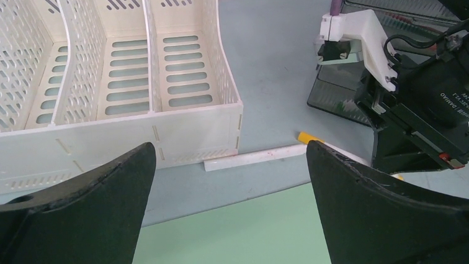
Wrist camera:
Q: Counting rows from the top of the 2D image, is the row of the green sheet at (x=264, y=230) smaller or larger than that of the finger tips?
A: The row number is larger for the green sheet at (x=264, y=230).
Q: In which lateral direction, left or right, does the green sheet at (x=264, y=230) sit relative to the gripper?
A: I'd say right.
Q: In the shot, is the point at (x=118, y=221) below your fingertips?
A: Yes.
